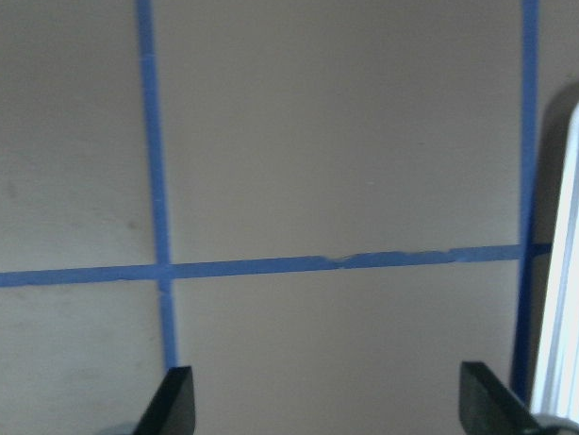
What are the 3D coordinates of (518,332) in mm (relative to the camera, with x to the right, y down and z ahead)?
(155, 78, 296)

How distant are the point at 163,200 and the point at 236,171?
0.166ft

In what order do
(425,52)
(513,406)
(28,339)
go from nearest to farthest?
(513,406)
(425,52)
(28,339)

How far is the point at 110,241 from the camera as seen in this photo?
0.29m

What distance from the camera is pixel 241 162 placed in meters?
0.28

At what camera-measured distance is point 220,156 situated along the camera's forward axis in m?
0.28

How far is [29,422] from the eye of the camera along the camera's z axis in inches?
11.94

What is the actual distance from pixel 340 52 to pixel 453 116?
0.267 feet

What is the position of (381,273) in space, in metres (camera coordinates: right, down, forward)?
(0.061, 0.037, 0.290)

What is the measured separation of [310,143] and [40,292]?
20.3cm

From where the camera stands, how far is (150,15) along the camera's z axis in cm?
26.7

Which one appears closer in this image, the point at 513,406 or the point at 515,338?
the point at 513,406

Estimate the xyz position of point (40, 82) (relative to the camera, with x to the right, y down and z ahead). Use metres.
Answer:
(-0.155, -0.084, 0.272)

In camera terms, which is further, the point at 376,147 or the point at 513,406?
the point at 376,147

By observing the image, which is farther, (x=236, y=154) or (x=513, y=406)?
(x=236, y=154)

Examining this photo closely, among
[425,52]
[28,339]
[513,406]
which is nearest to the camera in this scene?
[513,406]

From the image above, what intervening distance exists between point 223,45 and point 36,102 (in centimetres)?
12.3

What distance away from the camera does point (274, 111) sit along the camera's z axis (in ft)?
0.90

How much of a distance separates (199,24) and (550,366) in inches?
12.68

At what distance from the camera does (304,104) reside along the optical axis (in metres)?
0.27

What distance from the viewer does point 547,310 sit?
293mm

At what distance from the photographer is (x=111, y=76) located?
27.1 cm

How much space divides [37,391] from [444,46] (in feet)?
1.16
